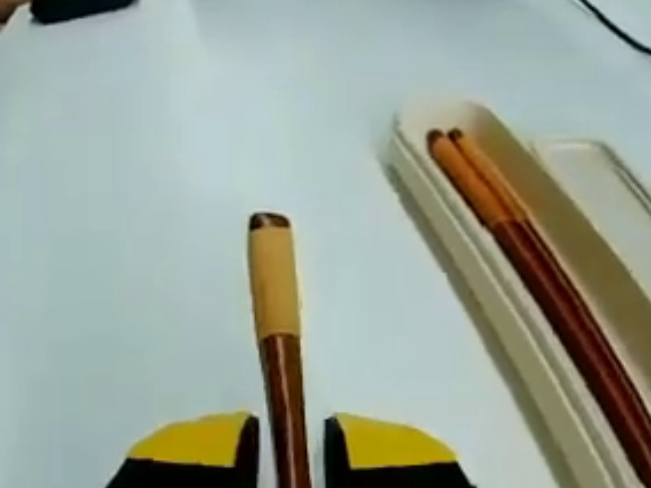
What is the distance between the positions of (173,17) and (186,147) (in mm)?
176

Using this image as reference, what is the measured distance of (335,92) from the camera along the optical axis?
0.835ft

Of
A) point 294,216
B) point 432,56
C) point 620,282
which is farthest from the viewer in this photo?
point 432,56

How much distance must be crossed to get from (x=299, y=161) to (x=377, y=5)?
22.3 cm

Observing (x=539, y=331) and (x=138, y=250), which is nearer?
(x=539, y=331)

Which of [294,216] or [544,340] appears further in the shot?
[294,216]

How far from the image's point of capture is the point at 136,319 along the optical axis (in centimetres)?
14.9

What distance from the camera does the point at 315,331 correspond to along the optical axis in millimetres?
153

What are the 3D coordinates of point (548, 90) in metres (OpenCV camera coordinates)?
(0.148, -0.097, 0.281)

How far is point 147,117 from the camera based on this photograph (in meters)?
0.228

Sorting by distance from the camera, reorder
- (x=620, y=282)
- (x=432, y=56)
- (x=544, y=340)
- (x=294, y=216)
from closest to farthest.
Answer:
(x=544, y=340) < (x=620, y=282) < (x=294, y=216) < (x=432, y=56)

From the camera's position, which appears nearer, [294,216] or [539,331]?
[539,331]

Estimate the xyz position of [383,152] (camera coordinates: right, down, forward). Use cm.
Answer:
(2.7, -4.2, 21.9)

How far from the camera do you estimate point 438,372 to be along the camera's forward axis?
0.474ft

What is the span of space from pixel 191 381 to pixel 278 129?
0.436ft

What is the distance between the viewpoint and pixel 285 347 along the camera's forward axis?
140 mm

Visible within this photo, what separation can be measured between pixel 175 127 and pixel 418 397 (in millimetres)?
168

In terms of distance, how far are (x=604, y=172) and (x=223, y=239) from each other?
0.191m

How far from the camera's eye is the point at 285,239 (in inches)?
6.56

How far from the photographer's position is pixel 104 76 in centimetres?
25.9

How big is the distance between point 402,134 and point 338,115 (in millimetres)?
51

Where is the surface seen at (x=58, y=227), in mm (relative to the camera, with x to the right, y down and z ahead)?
(-107, -5, 173)

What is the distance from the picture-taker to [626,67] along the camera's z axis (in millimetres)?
331
